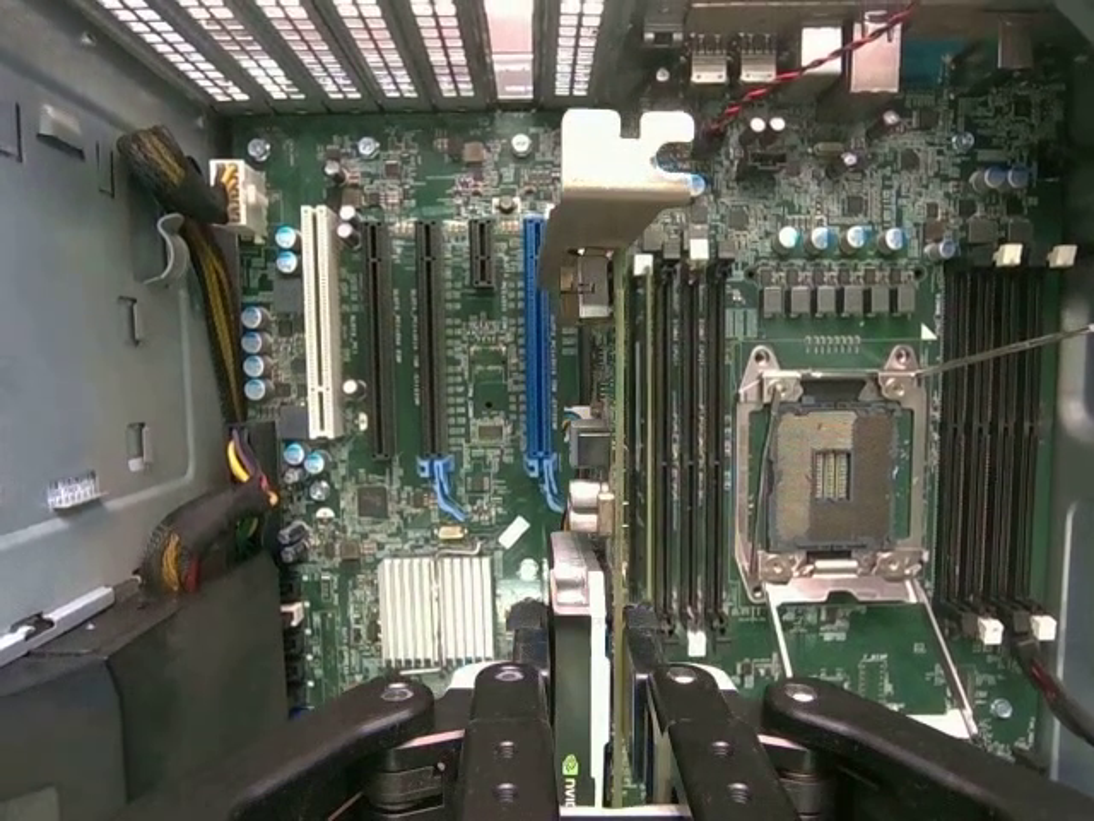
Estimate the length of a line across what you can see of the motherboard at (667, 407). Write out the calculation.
Real size ≈ 31.2 cm
Opposite edges: (250, 407), (1040, 407)
Apparent size = 1040 - 250 = 790 px
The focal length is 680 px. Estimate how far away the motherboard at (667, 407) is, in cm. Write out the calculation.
Distance = focal length · real size / apparent size = 680 · 31.2 / 790 = 26.9 cm
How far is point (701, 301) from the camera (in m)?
0.260
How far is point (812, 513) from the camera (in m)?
0.267
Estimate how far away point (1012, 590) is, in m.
0.269
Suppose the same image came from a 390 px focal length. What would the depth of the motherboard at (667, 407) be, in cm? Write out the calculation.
Distance = focal length · real size / apparent size = 390 · 31.2 / 790 = 15.4 cm
